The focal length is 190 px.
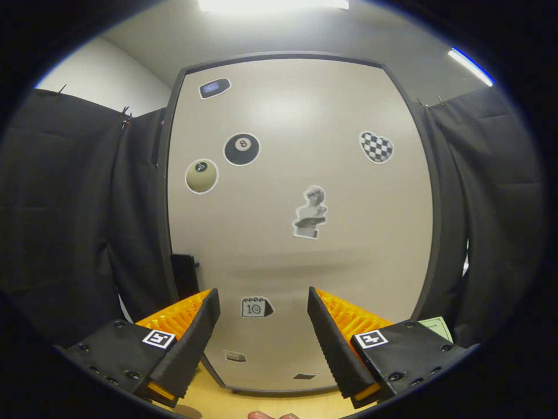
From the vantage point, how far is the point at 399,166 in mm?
208

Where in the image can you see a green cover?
(437, 327)

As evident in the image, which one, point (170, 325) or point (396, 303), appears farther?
point (396, 303)

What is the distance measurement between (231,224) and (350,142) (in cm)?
18.9

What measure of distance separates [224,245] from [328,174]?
0.157 metres

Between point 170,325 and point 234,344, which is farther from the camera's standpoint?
point 234,344

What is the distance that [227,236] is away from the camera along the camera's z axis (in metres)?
0.215

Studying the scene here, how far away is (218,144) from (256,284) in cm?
20.8

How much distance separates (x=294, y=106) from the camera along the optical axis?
0.214 metres

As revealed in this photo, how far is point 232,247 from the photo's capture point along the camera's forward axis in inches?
8.46

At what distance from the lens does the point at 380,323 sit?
7.8 centimetres

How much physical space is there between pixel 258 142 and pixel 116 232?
123.2cm

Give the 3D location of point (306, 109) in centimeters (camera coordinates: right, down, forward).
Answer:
(3.9, -15.0, 21.4)

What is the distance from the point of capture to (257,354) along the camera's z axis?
21.4 cm

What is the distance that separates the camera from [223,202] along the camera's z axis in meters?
0.215

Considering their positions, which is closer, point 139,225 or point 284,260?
point 284,260

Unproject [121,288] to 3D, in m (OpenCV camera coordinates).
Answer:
(-1.099, 0.634, 0.838)

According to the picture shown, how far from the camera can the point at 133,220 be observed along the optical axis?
0.895 meters
